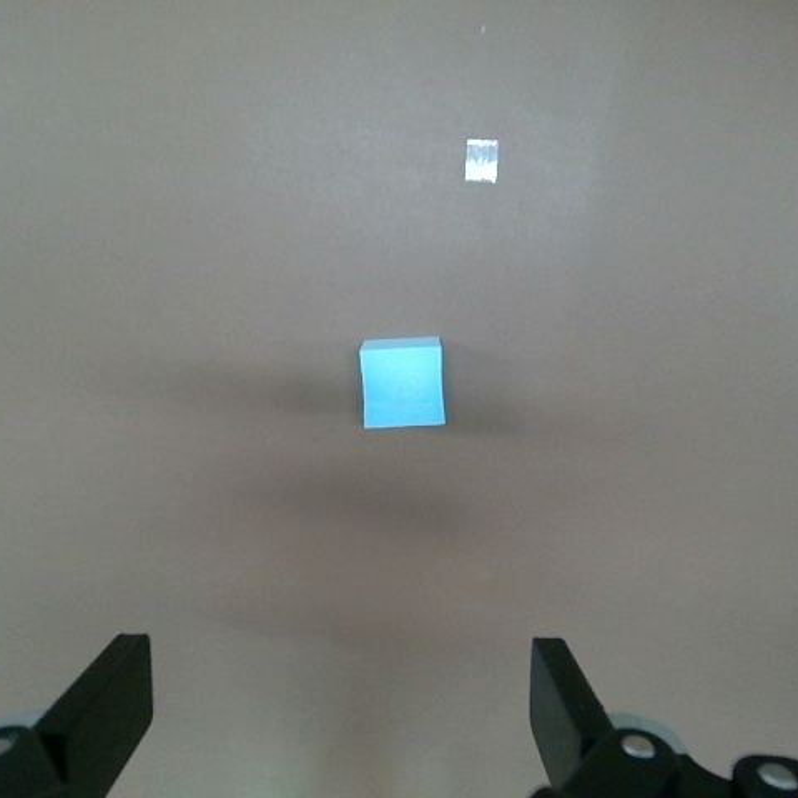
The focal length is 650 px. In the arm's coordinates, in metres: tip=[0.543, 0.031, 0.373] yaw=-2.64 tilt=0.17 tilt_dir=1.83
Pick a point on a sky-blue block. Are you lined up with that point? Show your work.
Sky-blue block: at (399, 366)
Going straight down, the gripper lands at: (387, 379)
Offset right in the image ≈ 0.010 m
Offset up in the image ≈ 0.009 m
Image right, in the arm's axes = (cos(yaw), sin(yaw)) = (cos(-2.64), sin(-2.64)) = (-0.877, -0.481)
Image up, in the arm's axes = (-sin(yaw), cos(yaw)) = (0.481, -0.877)
Move = offset right × image right + offset up × image up = 0.010 × (-0.877, -0.481) + 0.009 × (0.481, -0.877) = (-0.004, -0.013) m
New position = tip + move = (0.543, 0.031) + (-0.004, -0.013) = (0.539, 0.018) m
Length of the move = √((-0.004)² + (-0.013)²) = 0.014 m
Lined up (within 0.02 m)? 0.014 < 0.02, so yes
